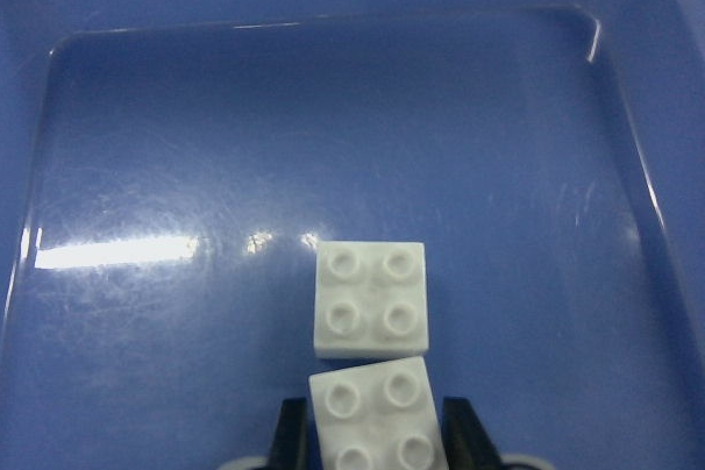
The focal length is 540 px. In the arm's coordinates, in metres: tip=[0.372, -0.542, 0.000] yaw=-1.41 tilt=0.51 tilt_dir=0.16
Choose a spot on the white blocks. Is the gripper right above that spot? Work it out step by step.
White blocks: at (372, 320)
Going straight down, the gripper lands at: (376, 434)
Gap right in the picture: about -0.001 m
Gap up in the picture: about 0.029 m
Picture right, in the arm's axes = (cos(yaw), sin(yaw)) = (cos(-1.41), sin(-1.41)) = (0.160, -0.987)
Picture up, in the arm's axes = (-sin(yaw), cos(yaw)) = (0.987, 0.160)
Move = gap right * picture right + gap up * picture up = -0.001 * (0.160, -0.987) + 0.029 * (0.987, 0.160) = (0.028, 0.006) m
New position = tip + move = (0.372, -0.542) + (0.028, 0.006) = (0.400, -0.536) m
Length of the move = sqrt(0.028^2 + 0.006^2) = 0.029 m
Lined up (within 0.02 m)? 0.029 >= 0.02, so no
